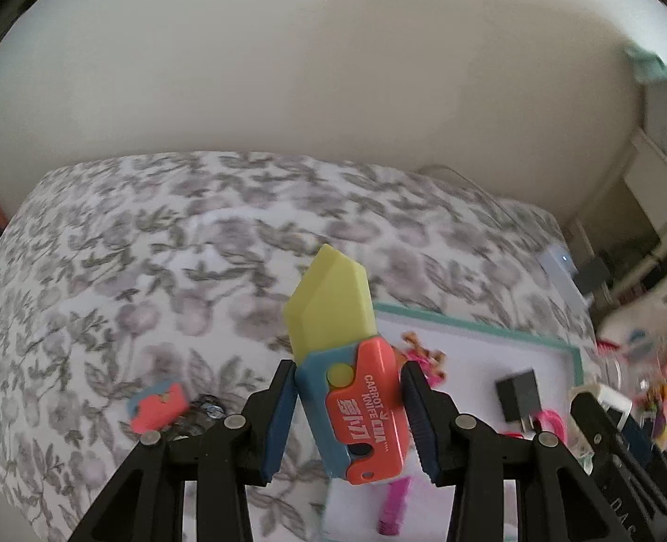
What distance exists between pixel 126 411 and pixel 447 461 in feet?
1.018

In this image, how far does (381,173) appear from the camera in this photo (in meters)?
0.447

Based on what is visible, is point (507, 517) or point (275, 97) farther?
point (275, 97)

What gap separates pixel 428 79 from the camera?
35.1cm

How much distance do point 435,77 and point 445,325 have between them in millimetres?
362

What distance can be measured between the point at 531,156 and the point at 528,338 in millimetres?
349

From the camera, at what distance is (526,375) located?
0.239 m

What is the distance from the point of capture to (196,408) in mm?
211

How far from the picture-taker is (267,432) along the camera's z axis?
71 millimetres

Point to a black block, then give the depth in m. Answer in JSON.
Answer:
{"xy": [519, 392], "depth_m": 0.229}

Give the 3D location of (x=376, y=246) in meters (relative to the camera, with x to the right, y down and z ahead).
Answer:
(0.053, -0.031, 0.352)

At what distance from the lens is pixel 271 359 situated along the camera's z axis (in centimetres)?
26.9

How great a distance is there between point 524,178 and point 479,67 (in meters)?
0.236

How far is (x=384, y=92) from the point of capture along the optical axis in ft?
1.254

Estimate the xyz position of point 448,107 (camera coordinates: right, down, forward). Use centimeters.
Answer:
(17.9, -26.5, 38.1)

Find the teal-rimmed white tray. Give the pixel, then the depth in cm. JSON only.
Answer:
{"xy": [578, 361], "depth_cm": 25.5}

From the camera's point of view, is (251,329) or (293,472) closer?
(293,472)

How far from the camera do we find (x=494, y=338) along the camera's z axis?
0.927 ft

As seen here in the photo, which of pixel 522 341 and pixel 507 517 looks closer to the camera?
pixel 507 517
